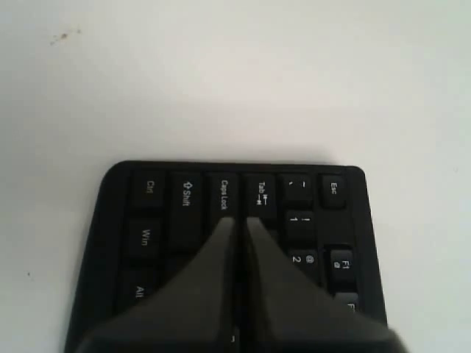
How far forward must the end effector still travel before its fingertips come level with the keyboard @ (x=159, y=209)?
5.6 cm or so.

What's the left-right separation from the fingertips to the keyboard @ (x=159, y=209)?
About 3.8 cm to the left.

